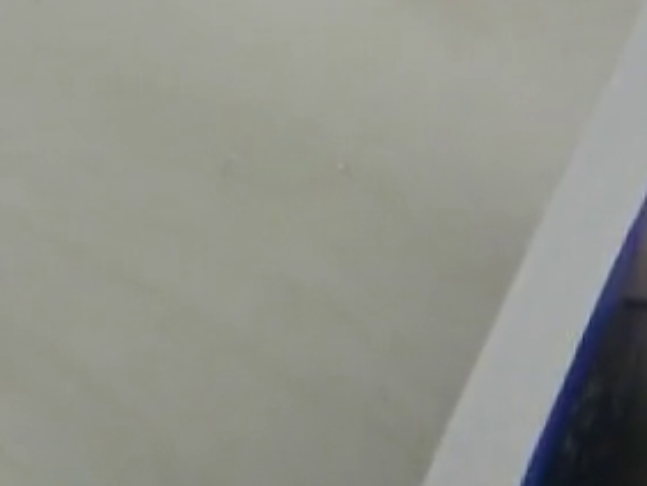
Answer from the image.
Which is the far one, pixel <40, 362> or pixel <443, 445>? Answer in JSON.
Answer:
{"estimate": "pixel <40, 362>"}
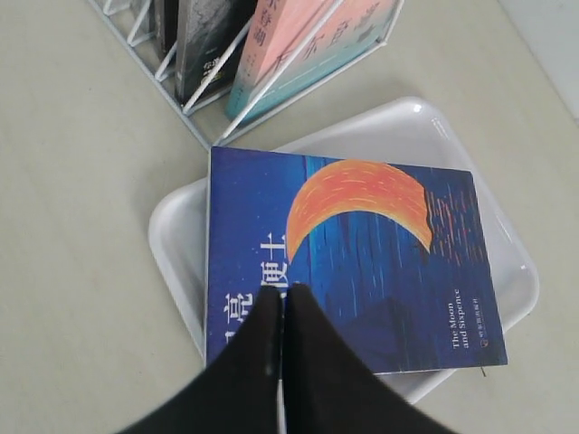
Which is the far one, pixel <456, 220> or pixel <504, 100>? Answer in JSON.
Answer:
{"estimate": "pixel <504, 100>"}
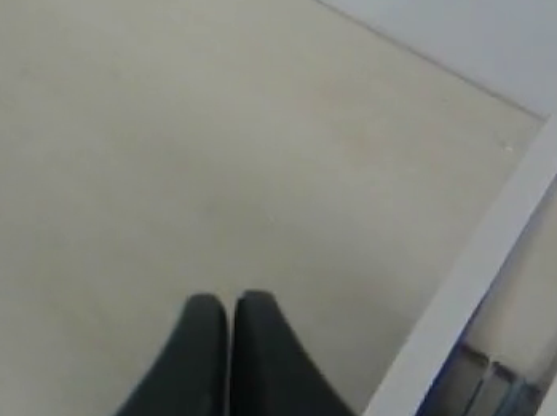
Which is the far one, pixel <133, 59> or pixel <146, 235>? Answer in JSON.
Answer:
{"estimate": "pixel <133, 59>"}
